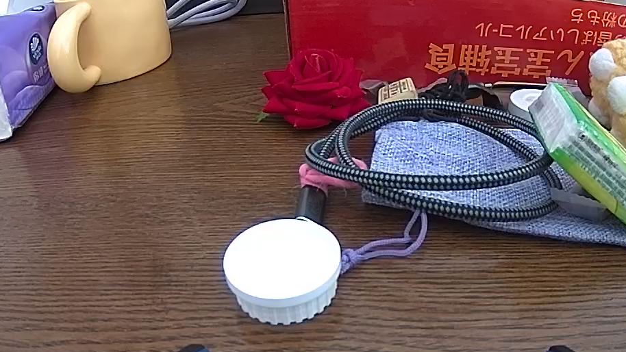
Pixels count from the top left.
teleop here, will the white cap at pixel [281, 268] fit between the pads at 80 millimetres open?
=> yes
the depth at the red cardboard box at pixel [422, 14] (millimeters)? No need to be exact. Just the number.
=> 295
distance camera the green packet at pixel [605, 169]
(Unit: millimeters) No need to be exact. Just the number.
=> 184
